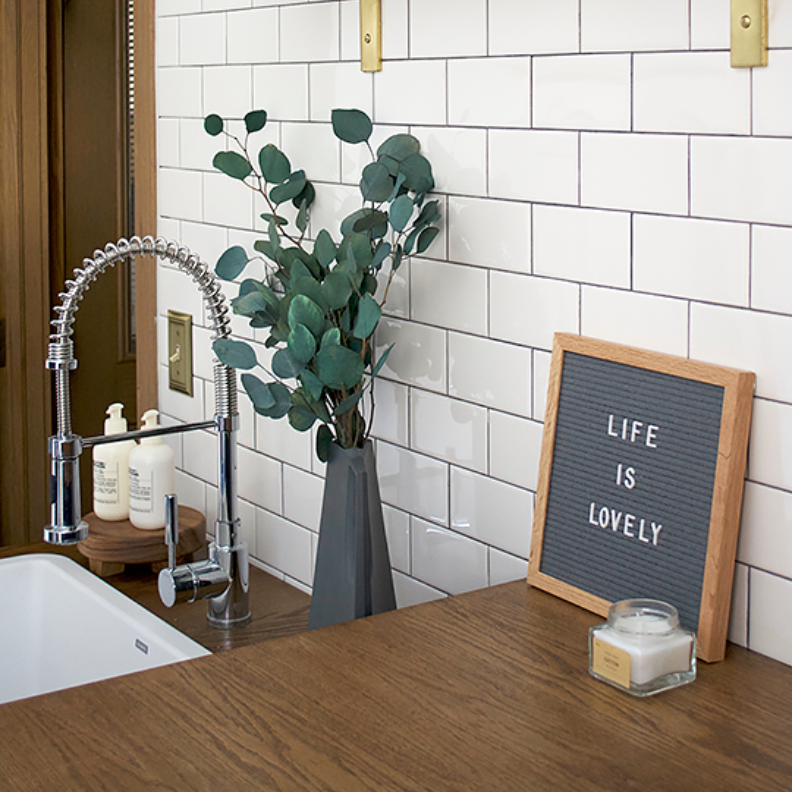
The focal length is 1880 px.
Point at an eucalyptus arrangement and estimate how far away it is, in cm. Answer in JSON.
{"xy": [321, 276], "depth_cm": 215.5}
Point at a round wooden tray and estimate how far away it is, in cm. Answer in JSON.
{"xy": [138, 543], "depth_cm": 243.5}
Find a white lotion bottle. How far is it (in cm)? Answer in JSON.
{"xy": [112, 470], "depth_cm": 255.7}
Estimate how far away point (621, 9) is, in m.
1.938
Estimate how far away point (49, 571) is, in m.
2.529
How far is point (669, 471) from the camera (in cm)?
185.8
